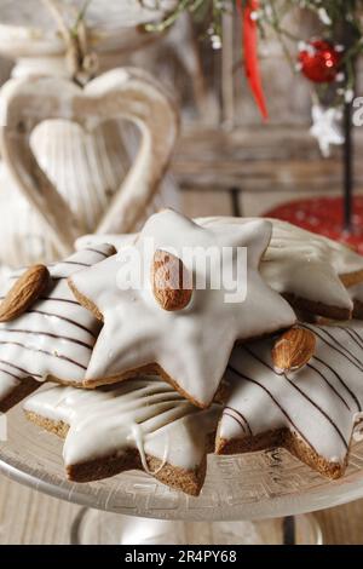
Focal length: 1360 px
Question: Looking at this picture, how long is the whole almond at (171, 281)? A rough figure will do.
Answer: roughly 2 cm

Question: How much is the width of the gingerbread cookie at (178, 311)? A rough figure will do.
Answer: roughly 7 cm

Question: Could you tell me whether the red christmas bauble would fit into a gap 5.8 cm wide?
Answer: yes

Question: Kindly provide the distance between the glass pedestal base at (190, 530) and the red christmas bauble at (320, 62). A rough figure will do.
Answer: roughly 27 cm

